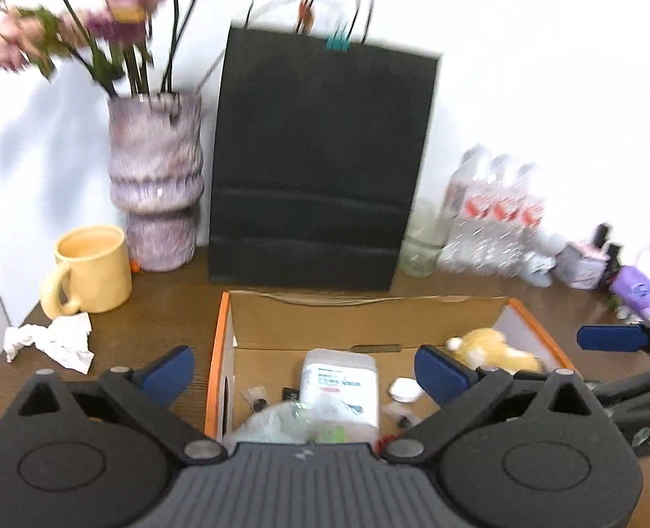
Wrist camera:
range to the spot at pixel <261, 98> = 350 millimeters
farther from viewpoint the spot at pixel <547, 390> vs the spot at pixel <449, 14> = The spot at pixel <449, 14>
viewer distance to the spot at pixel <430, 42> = 425 millimeters
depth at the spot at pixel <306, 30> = 332 millimeters
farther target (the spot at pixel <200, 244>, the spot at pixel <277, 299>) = The spot at pixel <200, 244>
